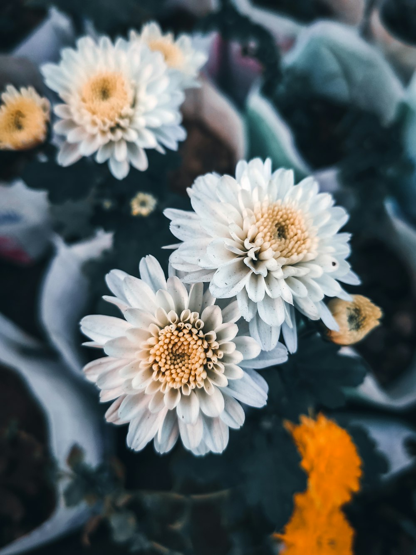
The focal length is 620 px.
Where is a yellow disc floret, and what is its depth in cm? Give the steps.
Position in the image: (107, 97)
Endpoints: (93, 75), (121, 118)
Size in pixels = sqrt((121 - 93)**2 + (118 - 75)**2) = 51 px
True size ~ 1.9 cm
Depth = focal length * true size / size in pixels = 620 * 1.9 / 51 = 23.1 cm
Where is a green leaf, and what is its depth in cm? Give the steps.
Position in the image: (312, 378)
Endpoints: (268, 398), (358, 357)
Size in pixels = sqrt((358 - 268)**2 + (398 - 357)**2) = 99 px
True size ~ 3.5 cm
Depth = focal length * true size / size in pixels = 620 * 3.5 / 99 = 21.9 cm
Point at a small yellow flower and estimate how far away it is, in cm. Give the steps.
Position in the image: (327, 461)
Endpoints: (306, 416), (342, 504)
Size in pixels = sqrt((342 - 306)**2 + (504 - 416)**2) = 95 px
True size ~ 3.7 cm
Depth = focal length * true size / size in pixels = 620 * 3.7 / 95 = 24.1 cm
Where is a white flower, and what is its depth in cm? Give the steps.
Position in the image: (174, 362)
Endpoints: (107, 274), (232, 427)
Size in pixels = sqrt((232 - 107)**2 + (427 - 274)**2) = 198 px
True size ~ 5.8 cm
Depth = focal length * true size / size in pixels = 620 * 5.8 / 198 = 18.2 cm
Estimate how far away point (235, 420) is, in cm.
17.8
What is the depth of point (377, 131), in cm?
31.8
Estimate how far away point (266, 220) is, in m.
0.185
